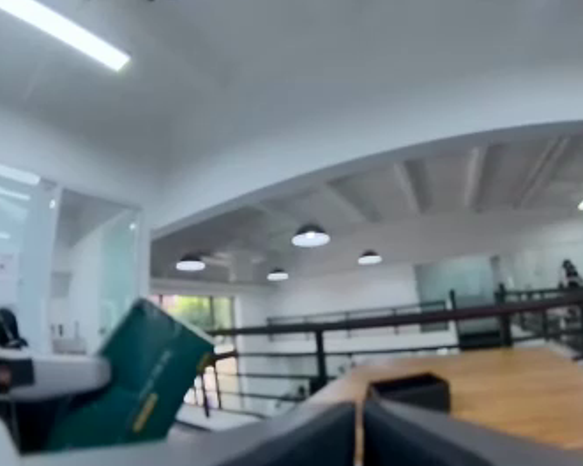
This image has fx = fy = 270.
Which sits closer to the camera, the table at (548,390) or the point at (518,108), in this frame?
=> table at (548,390)
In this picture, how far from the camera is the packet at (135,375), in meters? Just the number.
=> 0.20
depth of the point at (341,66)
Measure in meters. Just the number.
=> 2.27
